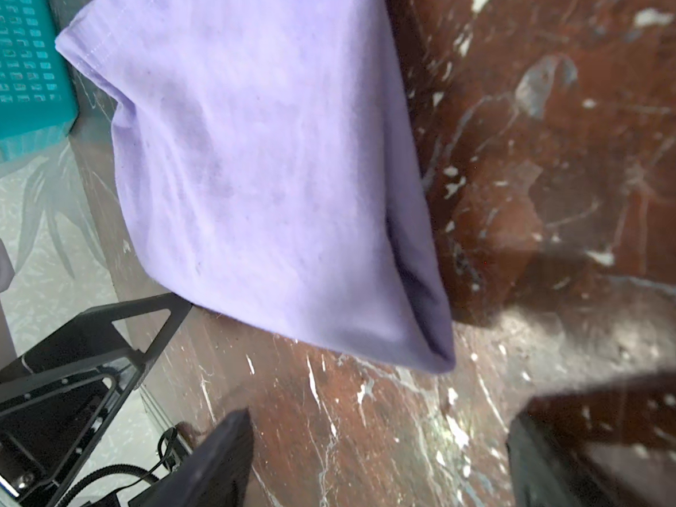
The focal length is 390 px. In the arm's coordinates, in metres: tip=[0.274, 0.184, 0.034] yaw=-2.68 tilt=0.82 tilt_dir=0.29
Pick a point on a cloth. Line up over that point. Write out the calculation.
Cloth: at (231, 33)
Where the gripper would land: (440, 370)
Gap right in the image ≈ -0.077 m
Gap up in the image ≈ 0.086 m
Image right, in the arm's axes = (cos(yaw), sin(yaw)) = (cos(-2.68), sin(-2.68)) = (-0.895, -0.445)
Image up, in the arm's axes = (-sin(yaw), cos(yaw)) = (0.445, -0.895)
Move = gap right × image right + gap up × image up = -0.077 × (-0.895, -0.445) + 0.086 × (0.445, -0.895) = (0.107, -0.043) m
Goal = tip + move = (0.274, 0.184) + (0.107, -0.043) = (0.381, 0.141) m
Length of the move = √(0.107² + (-0.043)²) = 0.115 m
Lined up to begin with (within 0.02 m)? 0.115 ≥ 0.02, so no
